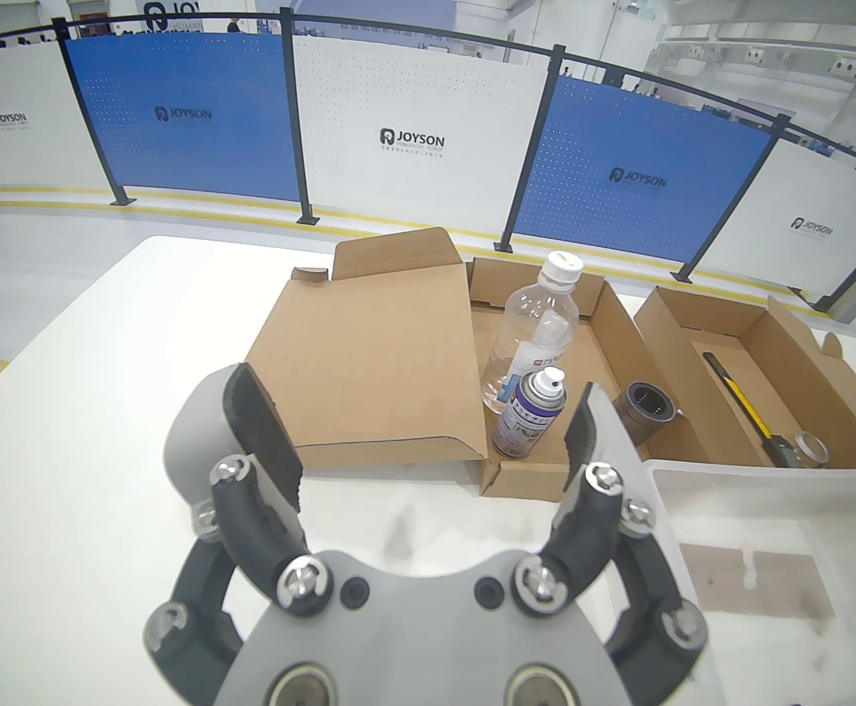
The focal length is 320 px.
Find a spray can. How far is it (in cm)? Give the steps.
Pixel: (539, 396)
Edge pixels: (510, 400), (551, 422)
Span in the image = sqrt((551 - 510)^2 + (422 - 400)^2) = 47 px
Physical span ≈ 3.9 cm
Distance from the camera = focal length * physical span / span in the image = 320 * 3.9 / 47 = 26.6 cm
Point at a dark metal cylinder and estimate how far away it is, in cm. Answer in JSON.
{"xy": [643, 408], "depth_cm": 32.4}
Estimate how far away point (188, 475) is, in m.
0.079
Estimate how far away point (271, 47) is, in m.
1.637
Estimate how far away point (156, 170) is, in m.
2.152
